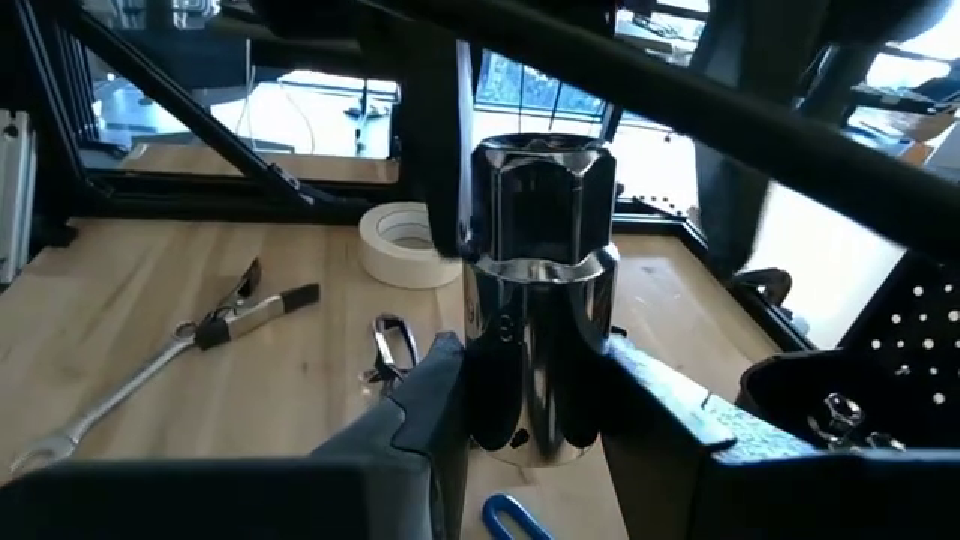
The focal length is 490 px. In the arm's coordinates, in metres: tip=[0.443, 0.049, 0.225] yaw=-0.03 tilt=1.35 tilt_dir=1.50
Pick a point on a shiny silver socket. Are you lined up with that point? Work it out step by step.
Shiny silver socket: pixel (536, 293)
Going straight down, the gripper lands at: (536, 356)
Error right in the image ≈ -0.008 m
Error up in the image ≈ -0.014 m (measured parallel to the ground, though from here the point appears above the landing spot)
Image right, in the arm's axes = (cos(yaw), sin(yaw)) = (cos(-0.03), sin(-0.03)) = (1.000, -0.030)
Image up, in the arm's axes = (-sin(yaw), cos(yaw)) = (0.030, 1.000)
Move = error right · image right + error up · image up = -0.008 · (1.000, -0.030) + (-0.014) · (0.030, 1.000) = (-0.008, -0.014) m
Target = tip + move = (0.443, 0.049) + (-0.008, -0.014) = (0.435, 0.035) m
Distance to move = √((-0.008)² + (-0.014)²) = 0.016 m
Lined up (within 0.02 m)? 0.016 < 0.02, so yes
